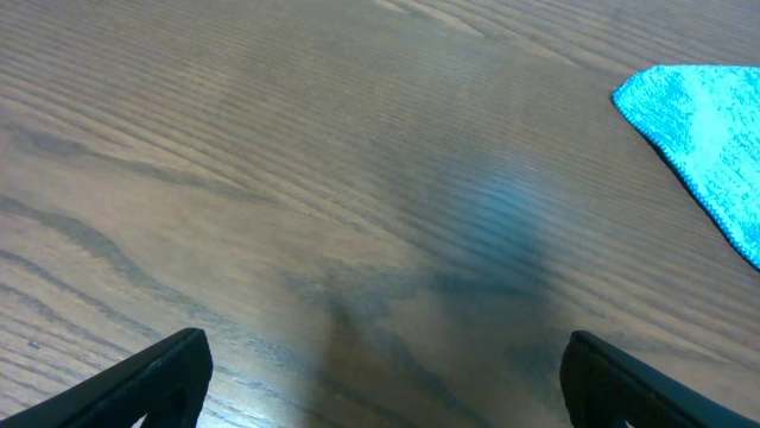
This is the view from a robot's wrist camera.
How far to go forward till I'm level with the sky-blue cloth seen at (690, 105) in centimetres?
20.4 cm.

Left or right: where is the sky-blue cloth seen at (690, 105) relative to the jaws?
Right.

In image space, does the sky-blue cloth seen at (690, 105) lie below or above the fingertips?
Above.

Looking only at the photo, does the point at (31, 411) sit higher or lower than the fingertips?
Lower.

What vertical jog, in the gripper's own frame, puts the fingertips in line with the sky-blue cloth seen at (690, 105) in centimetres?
2.3 cm up.

